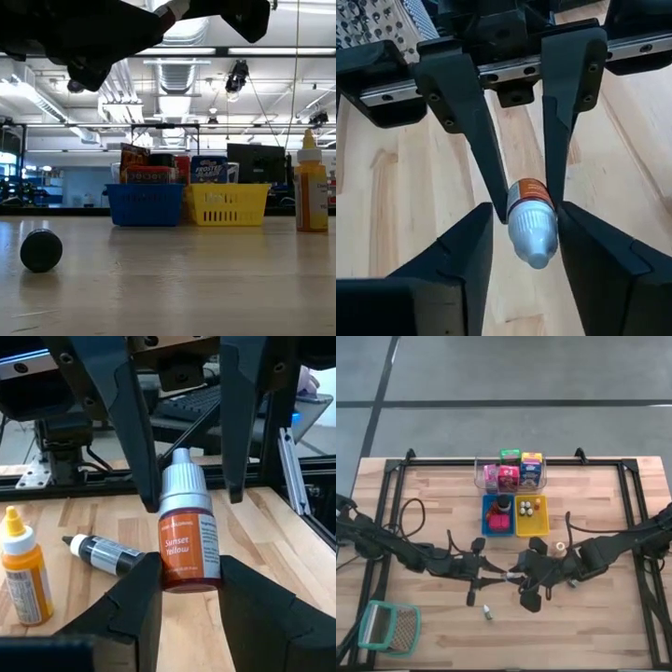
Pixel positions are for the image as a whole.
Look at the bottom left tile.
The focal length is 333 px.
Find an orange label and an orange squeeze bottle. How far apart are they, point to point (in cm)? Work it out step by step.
Orange label: at (186, 532), depth ≈ 9.7 cm
Orange squeeze bottle: at (23, 567), depth ≈ 28.7 cm
Gap in the image plane ≈ 13.3 cm
Depth gap = 28.7 − 9.7 = 19.0 cm
Total distance = √(gap in the image plane² + depth gap²) = √(13.3² + 19.0²) = 23.2 cm
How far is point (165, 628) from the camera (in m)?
0.31
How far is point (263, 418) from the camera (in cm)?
75.8
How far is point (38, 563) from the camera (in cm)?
29.6
